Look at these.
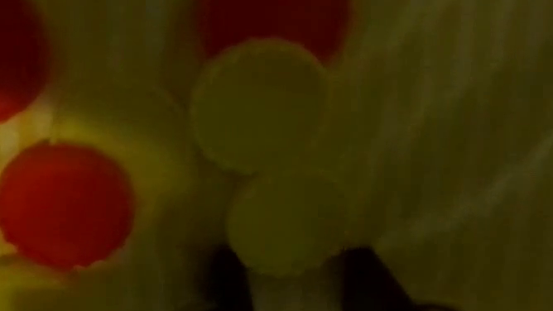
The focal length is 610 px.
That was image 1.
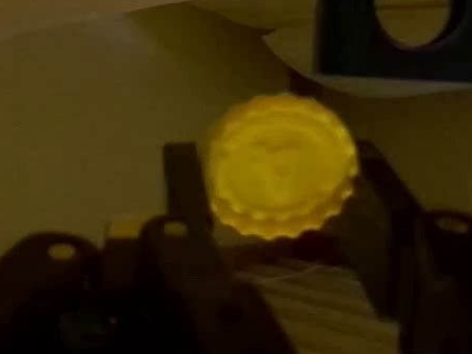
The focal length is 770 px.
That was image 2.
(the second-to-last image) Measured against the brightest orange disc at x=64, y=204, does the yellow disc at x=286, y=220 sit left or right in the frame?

right

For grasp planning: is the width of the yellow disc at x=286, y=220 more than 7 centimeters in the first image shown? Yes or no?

No.

